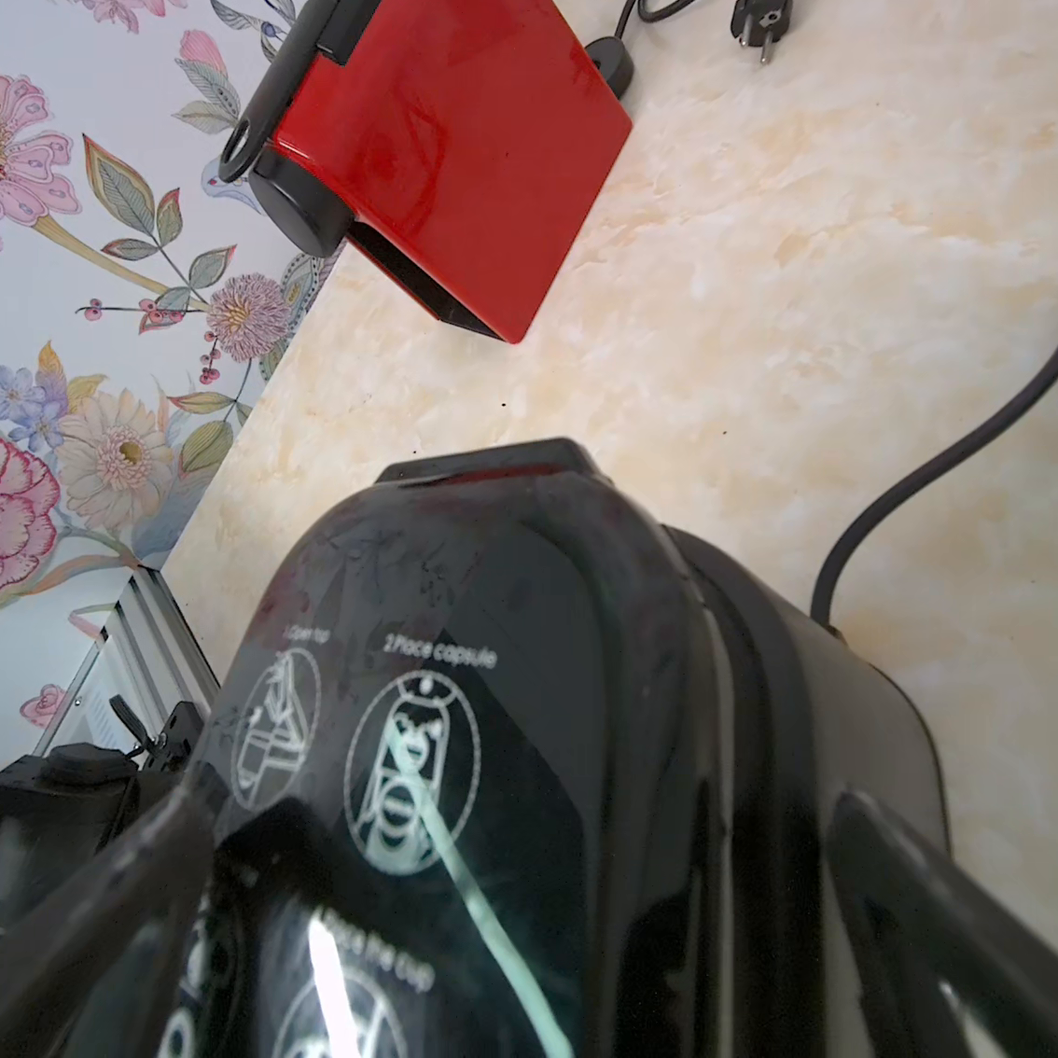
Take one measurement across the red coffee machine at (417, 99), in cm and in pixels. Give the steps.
Actual size ≈ 21.6 cm
Edges: (288, 33), (597, 192)
Size in the image = sqrt((597 - 288)^2 + (192 - 33)^2) = 348 px
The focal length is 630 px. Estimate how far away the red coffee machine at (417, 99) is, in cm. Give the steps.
Depth = focal length * actual size / size in the image = 630 * 21.6 / 348 = 39.1 cm
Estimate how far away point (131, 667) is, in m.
0.632
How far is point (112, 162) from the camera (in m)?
0.574
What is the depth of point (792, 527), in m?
0.298
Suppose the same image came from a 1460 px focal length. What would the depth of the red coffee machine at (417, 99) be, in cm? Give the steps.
Depth = focal length * actual size / size in the image = 1460 * 21.6 / 348 = 90.6 cm
